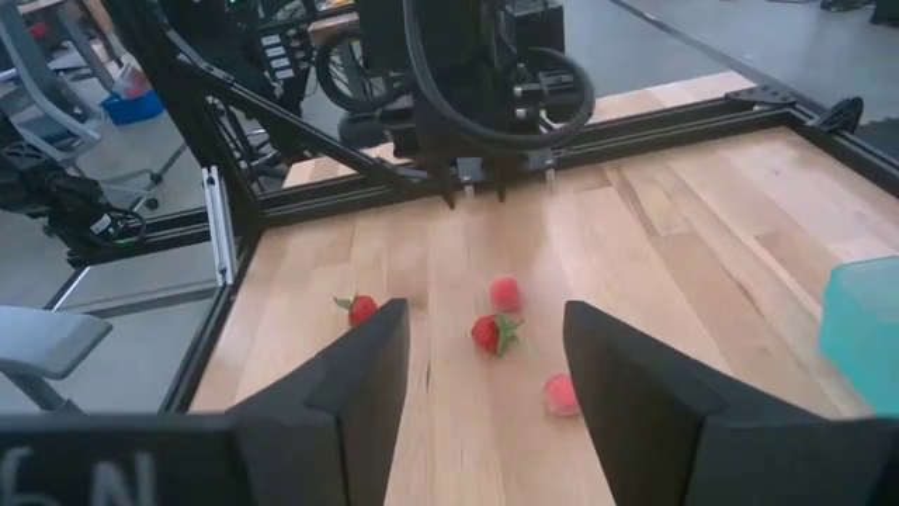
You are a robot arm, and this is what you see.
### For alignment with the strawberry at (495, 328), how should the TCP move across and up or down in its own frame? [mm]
right by 27 mm, down by 143 mm

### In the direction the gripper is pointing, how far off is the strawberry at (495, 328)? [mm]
251 mm

